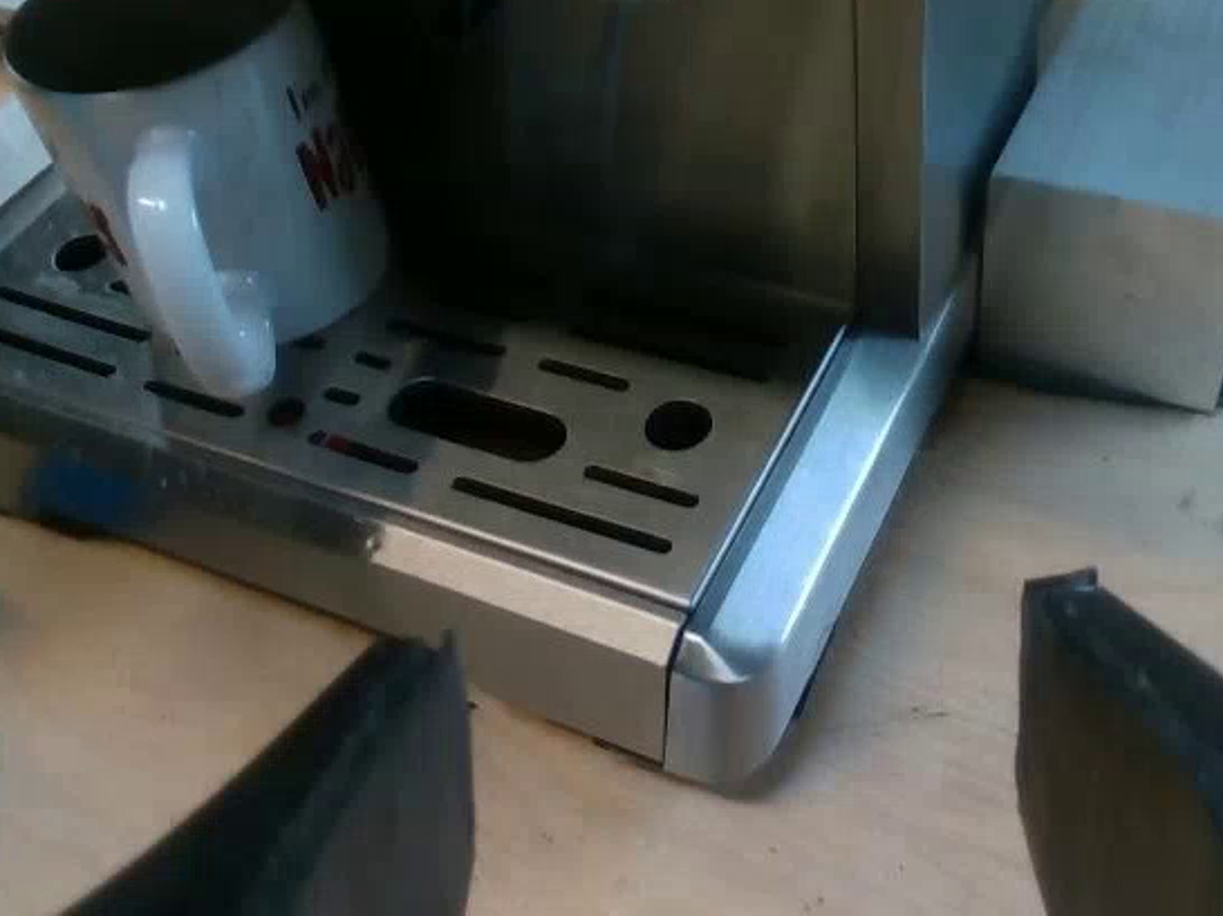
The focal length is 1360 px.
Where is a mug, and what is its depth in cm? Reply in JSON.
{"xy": [175, 81], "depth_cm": 34.7}
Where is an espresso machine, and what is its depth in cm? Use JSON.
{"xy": [682, 97], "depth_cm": 37.0}
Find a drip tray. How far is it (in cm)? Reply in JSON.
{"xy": [596, 446], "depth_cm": 37.7}
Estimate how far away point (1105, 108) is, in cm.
41.6
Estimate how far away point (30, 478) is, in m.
0.421
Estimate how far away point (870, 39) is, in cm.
33.6
